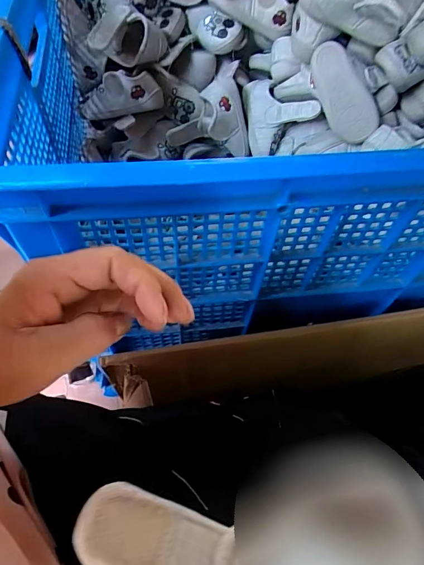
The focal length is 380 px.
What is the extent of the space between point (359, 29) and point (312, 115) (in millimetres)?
133

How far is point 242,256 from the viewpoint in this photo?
41.1cm

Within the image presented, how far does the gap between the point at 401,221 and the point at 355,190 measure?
8.7cm

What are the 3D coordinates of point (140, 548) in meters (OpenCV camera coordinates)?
(-0.030, 0.113, 0.163)

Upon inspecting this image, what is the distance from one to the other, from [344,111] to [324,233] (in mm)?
316

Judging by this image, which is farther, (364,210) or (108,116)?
(108,116)

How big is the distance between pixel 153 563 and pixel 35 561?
0.613 ft

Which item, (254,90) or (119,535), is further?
(254,90)

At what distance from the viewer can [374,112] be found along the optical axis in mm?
611

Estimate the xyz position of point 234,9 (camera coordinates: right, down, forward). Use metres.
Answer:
(0.038, -0.476, 0.667)

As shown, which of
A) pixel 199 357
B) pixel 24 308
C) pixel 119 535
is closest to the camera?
pixel 119 535

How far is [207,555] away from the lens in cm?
17.3

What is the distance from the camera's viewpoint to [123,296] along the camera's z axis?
0.244 m

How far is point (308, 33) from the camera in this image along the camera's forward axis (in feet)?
1.963

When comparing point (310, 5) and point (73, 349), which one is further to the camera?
point (310, 5)

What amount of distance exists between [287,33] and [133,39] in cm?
26.1

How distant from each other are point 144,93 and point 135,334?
40.9 cm

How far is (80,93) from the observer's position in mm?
695

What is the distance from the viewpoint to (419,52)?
56.0 centimetres

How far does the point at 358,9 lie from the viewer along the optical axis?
0.524m

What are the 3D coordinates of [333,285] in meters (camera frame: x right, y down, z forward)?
(0.154, 0.004, 0.484)

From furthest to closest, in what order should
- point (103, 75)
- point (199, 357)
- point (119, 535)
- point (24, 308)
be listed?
1. point (103, 75)
2. point (199, 357)
3. point (24, 308)
4. point (119, 535)

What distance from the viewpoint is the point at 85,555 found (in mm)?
154
